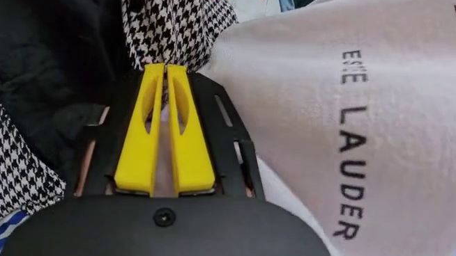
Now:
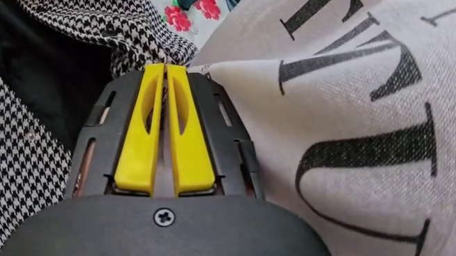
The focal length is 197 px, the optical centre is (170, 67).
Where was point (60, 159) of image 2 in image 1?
[3, 137]
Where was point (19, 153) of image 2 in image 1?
out of view
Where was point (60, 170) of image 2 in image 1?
[1, 151]
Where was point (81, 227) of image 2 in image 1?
on the gripper
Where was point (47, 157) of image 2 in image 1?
out of view
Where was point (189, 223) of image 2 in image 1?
on the gripper
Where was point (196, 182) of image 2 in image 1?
on the gripper
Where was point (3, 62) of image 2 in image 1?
out of view
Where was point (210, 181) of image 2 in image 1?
on the gripper
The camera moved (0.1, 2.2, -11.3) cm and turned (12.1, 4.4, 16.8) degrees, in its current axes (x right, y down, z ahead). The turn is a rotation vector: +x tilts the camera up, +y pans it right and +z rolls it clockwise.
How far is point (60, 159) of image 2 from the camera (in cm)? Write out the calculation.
Same point in image 1: (3, 137)
Lens distortion: too large to triangulate
Depth by eye ≈ 22.7 cm
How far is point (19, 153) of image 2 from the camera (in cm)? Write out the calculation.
Same point in image 1: out of view, so can't triangulate
Depth by eye ≈ 19.8 cm
